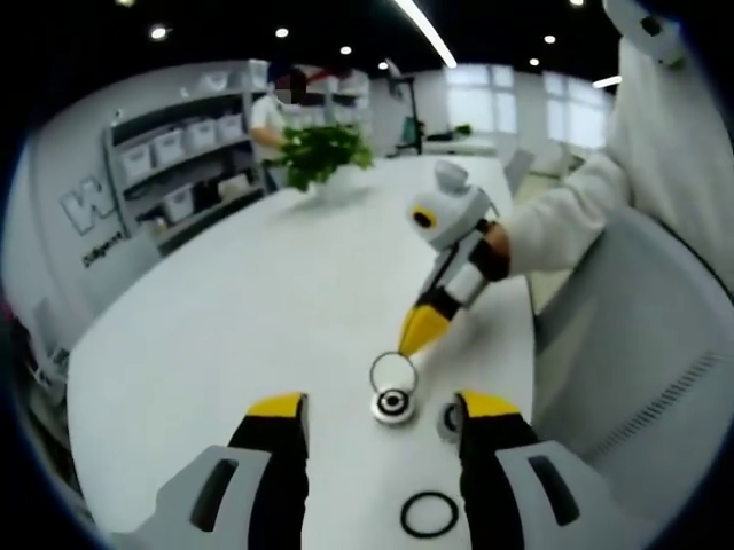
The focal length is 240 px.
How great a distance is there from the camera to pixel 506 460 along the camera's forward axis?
51 millimetres

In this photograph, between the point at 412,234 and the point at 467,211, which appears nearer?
the point at 467,211

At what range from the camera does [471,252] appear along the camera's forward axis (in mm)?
209

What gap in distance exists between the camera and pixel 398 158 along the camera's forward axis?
5.581 ft

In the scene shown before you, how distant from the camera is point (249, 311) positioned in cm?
37.8

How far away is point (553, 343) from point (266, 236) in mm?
725

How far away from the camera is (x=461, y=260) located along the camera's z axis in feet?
0.702

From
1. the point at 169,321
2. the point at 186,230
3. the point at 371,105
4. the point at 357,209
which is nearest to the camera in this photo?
the point at 169,321

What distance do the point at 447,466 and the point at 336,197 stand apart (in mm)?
828

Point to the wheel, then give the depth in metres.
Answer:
[393, 407], 0.202 metres

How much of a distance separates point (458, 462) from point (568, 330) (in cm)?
19.2

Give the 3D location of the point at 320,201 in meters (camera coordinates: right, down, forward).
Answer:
(-0.219, -0.314, 0.896)

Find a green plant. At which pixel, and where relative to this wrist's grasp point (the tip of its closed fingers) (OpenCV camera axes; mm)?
[323,151], offset (-172, -475, 574)

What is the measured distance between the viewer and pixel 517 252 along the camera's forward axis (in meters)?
0.235

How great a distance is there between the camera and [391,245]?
49.8 cm

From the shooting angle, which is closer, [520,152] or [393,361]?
[393,361]

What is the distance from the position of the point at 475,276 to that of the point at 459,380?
0.113 m

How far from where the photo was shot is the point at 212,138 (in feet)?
4.991

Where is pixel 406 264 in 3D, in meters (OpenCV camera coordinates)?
(0.054, -0.032, 0.435)

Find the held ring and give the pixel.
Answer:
(391,371)
